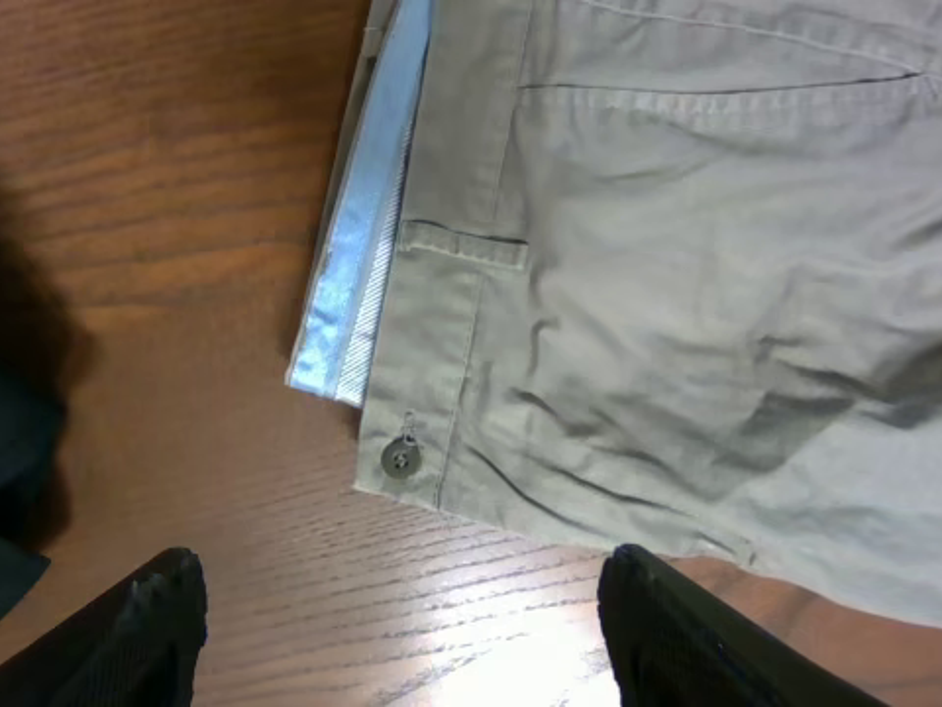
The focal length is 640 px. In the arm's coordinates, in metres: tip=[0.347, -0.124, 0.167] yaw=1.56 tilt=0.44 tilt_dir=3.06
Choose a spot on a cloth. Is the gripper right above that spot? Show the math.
Cloth: pixel (699, 370)
Where the gripper would land: (390, 426)
Gap right in the picture ~ 0.132 m
Gap up in the picture ~ 0.024 m
Picture right, in the arm's axes = (cos(yaw), sin(yaw)) = (cos(1.56), sin(1.56)) = (0.011, 1.000)
Picture up, in the arm's axes = (-sin(yaw), cos(yaw)) = (-1.000, 0.011)
Move = gap right * picture right + gap up * picture up = 0.132 * (0.011, 1.000) + 0.024 * (-1.000, 0.011) = (-0.023, 0.132) m
New position = tip + move = (0.347, -0.124) + (-0.023, 0.132) = (0.324, 0.008) m
Length of the move = sqrt((-0.023)**2 + 0.132**2) = 0.134 m
Lined up (within 0.02 m)? 0.134 >= 0.02, so no
